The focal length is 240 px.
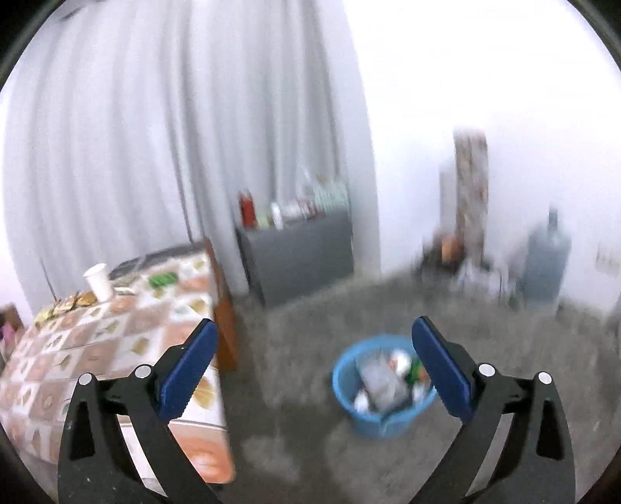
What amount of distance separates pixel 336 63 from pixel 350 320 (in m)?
1.502

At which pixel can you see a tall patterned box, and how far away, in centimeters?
[472,194], 110.3 centimeters

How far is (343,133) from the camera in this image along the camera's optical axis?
1.319 m

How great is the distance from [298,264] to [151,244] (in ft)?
2.673

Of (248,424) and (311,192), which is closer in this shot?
(248,424)

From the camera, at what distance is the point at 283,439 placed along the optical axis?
1.677 ft

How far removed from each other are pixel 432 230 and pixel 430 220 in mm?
72

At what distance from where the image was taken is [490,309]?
87.0 centimetres

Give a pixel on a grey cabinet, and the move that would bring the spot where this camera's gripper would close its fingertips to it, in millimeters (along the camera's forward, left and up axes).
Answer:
(299,252), offset (1048, 87, 50)

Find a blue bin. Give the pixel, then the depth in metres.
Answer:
(382, 392), 0.425 metres

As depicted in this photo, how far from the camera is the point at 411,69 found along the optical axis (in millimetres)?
1109

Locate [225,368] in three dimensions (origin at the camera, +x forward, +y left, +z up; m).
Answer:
(0.778, 0.344, -0.425)

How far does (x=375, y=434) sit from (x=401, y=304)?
0.685 m

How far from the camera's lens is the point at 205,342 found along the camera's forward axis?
0.296 ft

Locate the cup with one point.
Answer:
(99,281)

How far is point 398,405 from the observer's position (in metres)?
0.390

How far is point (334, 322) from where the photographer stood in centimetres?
103.1

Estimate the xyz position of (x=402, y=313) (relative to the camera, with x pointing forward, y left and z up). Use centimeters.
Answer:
(101.1, -38.8, -26.4)

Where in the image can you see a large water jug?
[545,264]

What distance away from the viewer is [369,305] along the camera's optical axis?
3.668 ft

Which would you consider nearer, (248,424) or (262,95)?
(248,424)

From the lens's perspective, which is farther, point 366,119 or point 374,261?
point 374,261
